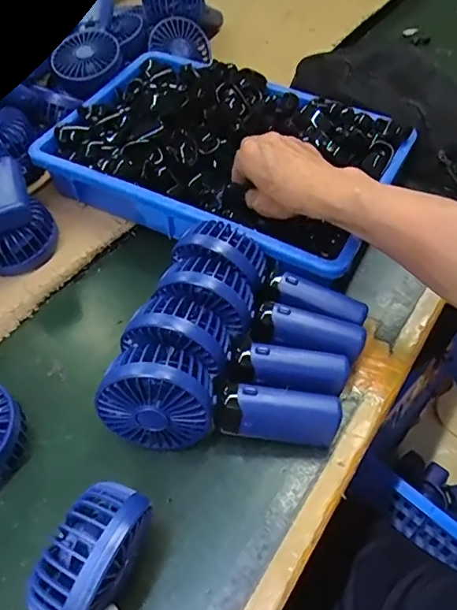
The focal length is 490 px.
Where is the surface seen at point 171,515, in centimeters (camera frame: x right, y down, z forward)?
(-4.3, 16.0, 37.2)

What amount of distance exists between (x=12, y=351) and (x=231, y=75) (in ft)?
1.345

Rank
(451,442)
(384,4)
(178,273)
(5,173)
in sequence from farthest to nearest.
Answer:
(451,442), (384,4), (5,173), (178,273)

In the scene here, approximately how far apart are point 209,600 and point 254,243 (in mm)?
285

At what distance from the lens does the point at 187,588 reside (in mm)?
343

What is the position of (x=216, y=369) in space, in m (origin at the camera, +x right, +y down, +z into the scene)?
(-0.010, 0.052, 0.394)

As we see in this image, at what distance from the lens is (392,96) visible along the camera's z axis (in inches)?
23.86

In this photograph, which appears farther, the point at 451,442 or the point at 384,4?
the point at 451,442

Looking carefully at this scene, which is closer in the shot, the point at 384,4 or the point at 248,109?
the point at 248,109

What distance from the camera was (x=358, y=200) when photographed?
394 millimetres

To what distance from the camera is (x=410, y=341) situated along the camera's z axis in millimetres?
456

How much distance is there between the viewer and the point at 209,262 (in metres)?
0.425

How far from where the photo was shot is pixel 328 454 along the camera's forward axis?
393 millimetres

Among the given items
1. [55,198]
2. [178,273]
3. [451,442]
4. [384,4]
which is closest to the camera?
[178,273]

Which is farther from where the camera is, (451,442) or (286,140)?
(451,442)

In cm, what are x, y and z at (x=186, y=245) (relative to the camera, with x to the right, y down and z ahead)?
(-3.7, -5.3, 43.4)

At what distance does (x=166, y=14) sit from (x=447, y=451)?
1.020 m

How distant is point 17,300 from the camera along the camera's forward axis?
49.5 centimetres

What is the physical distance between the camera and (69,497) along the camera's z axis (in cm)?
38.7

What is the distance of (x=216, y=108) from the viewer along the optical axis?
565 mm

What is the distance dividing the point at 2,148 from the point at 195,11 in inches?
13.49

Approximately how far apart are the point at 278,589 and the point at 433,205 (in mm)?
298

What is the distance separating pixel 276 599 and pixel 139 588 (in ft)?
0.312
